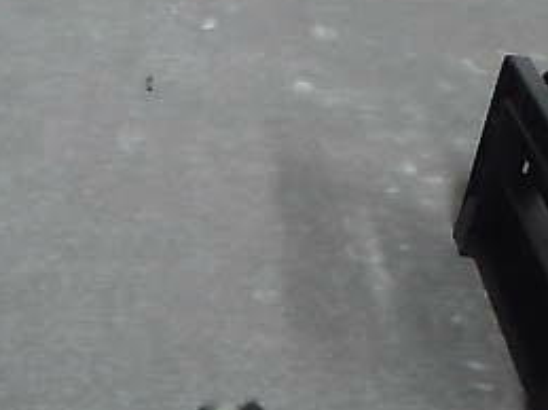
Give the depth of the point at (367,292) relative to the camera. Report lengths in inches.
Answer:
It's about 13.5 inches away.
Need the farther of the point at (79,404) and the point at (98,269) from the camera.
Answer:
The farther one is the point at (98,269).
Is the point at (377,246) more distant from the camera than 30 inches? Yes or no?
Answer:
no
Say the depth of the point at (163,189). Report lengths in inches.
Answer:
Depth: 15.2 inches.
